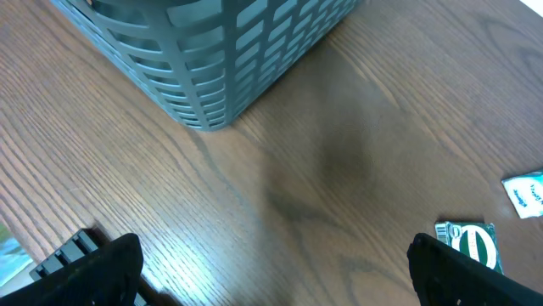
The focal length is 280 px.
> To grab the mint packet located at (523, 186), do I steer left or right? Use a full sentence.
The mint packet located at (523, 186) lies to the gripper's right.
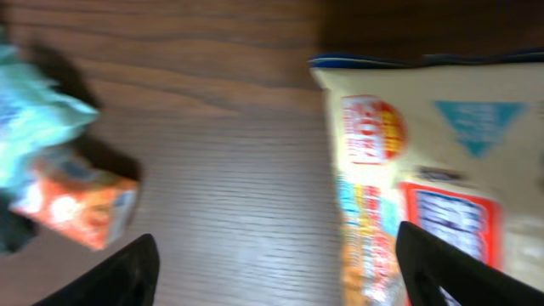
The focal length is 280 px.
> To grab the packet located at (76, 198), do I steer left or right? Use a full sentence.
The packet located at (76, 198) lies to the gripper's left.
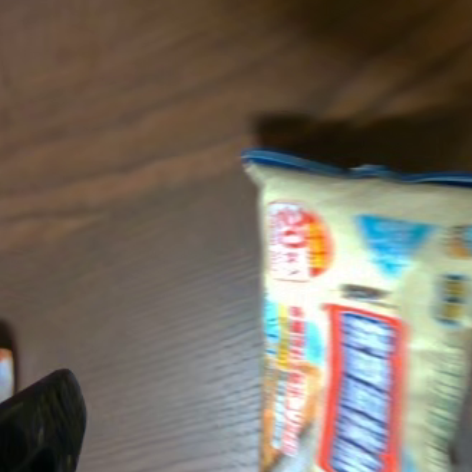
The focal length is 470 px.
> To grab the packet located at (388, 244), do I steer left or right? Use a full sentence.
The packet located at (388, 244) lies to the gripper's right.
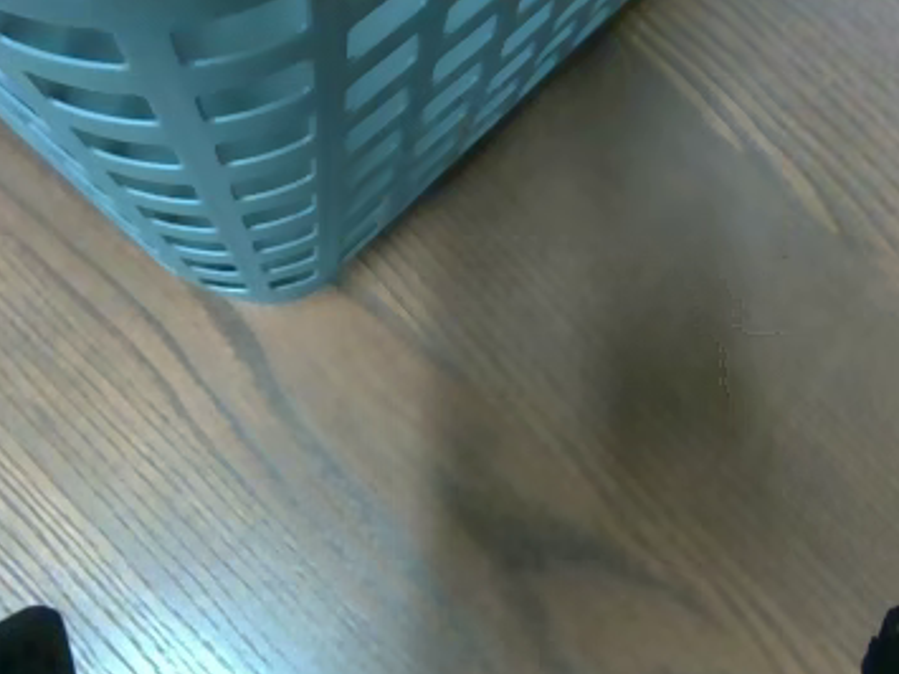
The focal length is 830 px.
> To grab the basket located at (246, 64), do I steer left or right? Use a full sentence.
The basket located at (246, 64) lies to the gripper's left.
